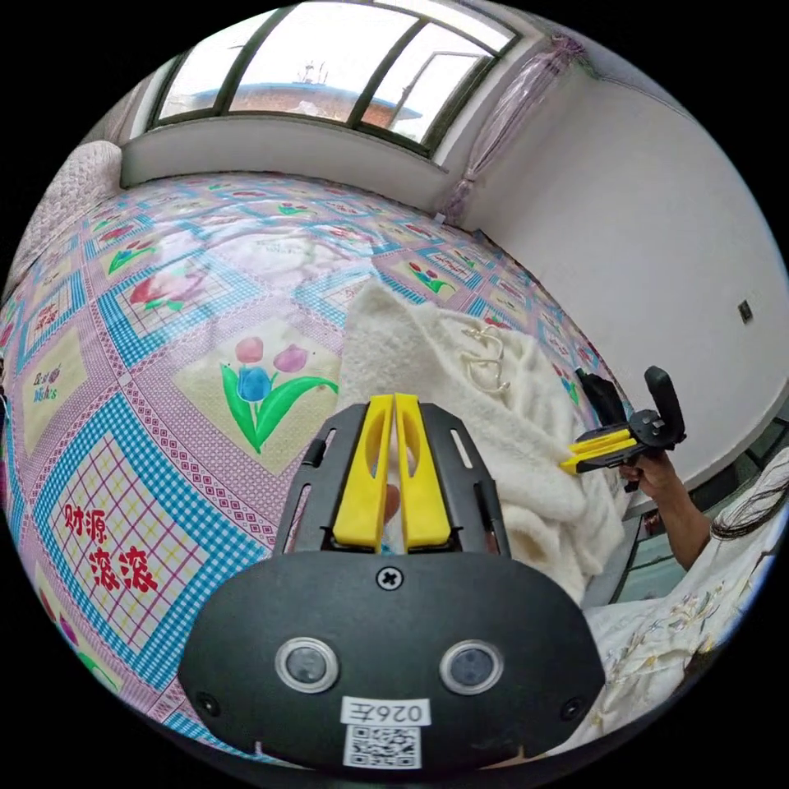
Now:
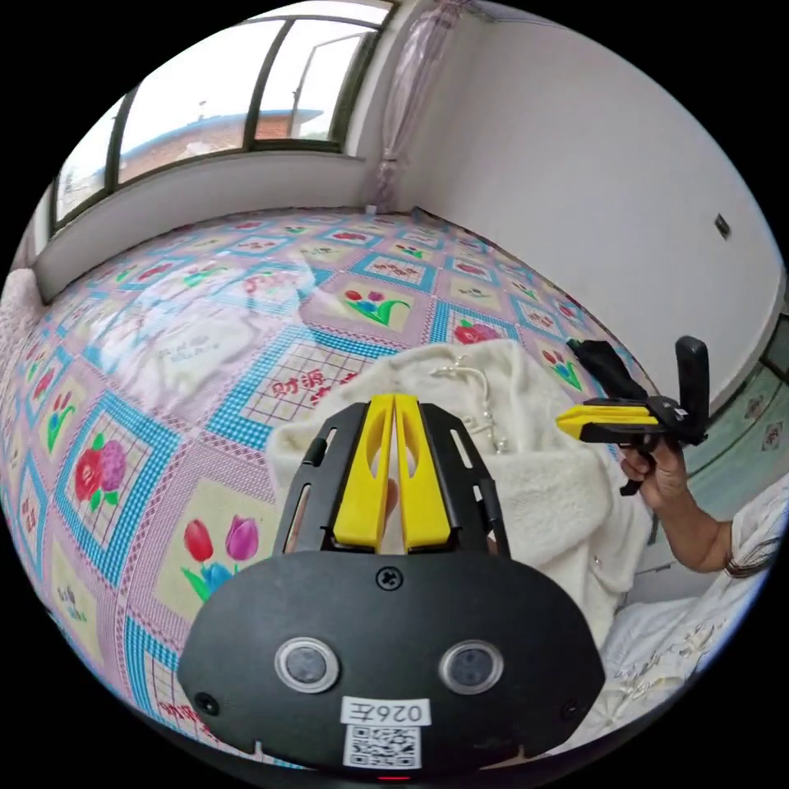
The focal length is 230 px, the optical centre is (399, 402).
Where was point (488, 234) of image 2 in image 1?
[535, 271]
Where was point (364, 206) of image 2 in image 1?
[435, 213]
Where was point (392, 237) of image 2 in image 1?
[452, 244]
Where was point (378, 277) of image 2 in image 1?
[436, 264]
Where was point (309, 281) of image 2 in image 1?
[382, 245]
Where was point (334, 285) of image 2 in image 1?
[401, 255]
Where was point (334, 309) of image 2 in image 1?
[399, 269]
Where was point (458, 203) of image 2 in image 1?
[517, 236]
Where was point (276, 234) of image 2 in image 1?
[359, 206]
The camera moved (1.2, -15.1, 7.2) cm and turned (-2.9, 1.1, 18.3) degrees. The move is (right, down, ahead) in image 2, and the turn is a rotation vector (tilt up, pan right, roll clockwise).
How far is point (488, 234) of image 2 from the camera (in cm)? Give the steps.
Same point in image 1: (535, 271)
Lens distortion: too large to triangulate
Depth: about 116.0 cm
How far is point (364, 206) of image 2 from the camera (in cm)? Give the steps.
Same point in image 1: (435, 213)
Lens distortion: too large to triangulate
Depth: about 117.6 cm
